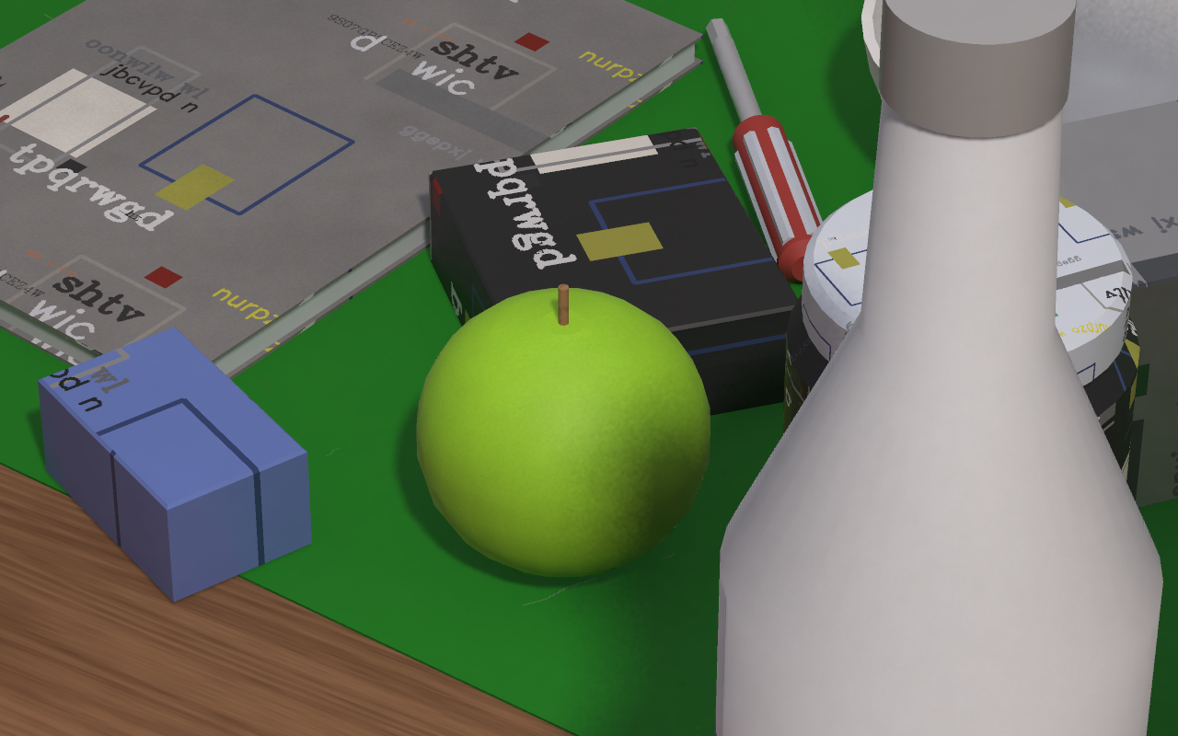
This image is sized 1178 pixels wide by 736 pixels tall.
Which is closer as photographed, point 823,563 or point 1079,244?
point 823,563

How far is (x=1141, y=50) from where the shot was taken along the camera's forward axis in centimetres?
116.7

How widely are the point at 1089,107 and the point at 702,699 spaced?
0.885ft

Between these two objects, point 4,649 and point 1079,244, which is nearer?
point 1079,244

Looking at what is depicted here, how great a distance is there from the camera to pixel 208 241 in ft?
3.616

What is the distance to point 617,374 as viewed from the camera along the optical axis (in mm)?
971

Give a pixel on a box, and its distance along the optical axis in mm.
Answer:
[175, 463], 994 mm

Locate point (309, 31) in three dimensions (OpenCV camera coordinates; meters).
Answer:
(-0.079, -0.095, 1.186)

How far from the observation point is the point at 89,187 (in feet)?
3.683

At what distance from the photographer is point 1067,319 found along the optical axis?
2.777 ft

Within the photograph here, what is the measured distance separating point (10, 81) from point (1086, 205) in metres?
0.323

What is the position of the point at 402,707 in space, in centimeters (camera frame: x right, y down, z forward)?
(-4.3, 7.9, 96.9)

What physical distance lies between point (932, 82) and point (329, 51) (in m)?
0.549

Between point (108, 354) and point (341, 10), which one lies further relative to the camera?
point (341, 10)

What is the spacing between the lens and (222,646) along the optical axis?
3.237 ft

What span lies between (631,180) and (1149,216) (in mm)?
149

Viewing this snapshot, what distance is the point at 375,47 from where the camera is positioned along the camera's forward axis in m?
1.179

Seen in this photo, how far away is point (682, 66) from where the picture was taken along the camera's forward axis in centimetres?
118.6
